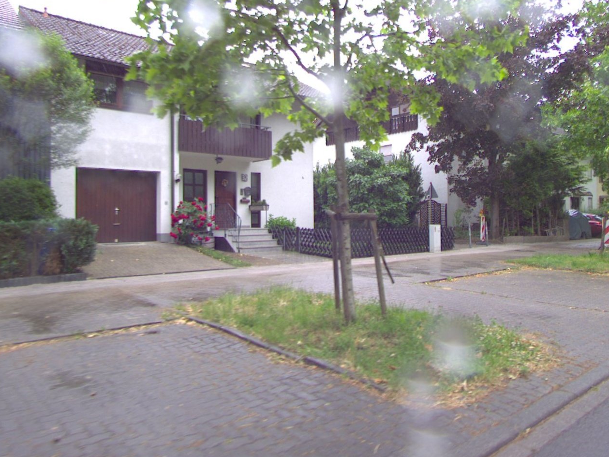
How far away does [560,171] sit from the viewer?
23.4 meters

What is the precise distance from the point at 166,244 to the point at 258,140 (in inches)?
196

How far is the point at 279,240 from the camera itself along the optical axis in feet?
58.9

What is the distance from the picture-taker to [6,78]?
907 centimetres

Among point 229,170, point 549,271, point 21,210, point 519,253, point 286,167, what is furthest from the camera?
point 286,167

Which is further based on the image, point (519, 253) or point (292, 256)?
point (519, 253)

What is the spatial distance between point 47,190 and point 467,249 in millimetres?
14143

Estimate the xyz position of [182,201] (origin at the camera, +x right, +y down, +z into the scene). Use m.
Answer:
(-4.29, -0.92, 16.85)

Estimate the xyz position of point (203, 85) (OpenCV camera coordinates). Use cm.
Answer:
(-121, -166, 572)

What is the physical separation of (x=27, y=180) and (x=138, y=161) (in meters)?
3.49

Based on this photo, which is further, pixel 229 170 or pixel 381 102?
pixel 229 170

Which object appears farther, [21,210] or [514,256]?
[514,256]

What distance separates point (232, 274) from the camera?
11.0 meters

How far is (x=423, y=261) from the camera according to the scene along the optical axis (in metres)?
13.8

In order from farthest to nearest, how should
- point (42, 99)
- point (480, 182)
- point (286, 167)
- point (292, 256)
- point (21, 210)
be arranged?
point (480, 182)
point (286, 167)
point (292, 256)
point (21, 210)
point (42, 99)

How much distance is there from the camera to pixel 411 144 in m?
23.4

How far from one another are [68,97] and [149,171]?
466 cm

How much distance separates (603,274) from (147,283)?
10.5 m

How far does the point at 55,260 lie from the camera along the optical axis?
977 cm

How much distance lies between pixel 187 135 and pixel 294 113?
8.93m

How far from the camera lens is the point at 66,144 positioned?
11.0 metres

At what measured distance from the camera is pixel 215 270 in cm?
1152

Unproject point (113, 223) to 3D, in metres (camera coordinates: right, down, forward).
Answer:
(-5.73, -0.14, 14.49)
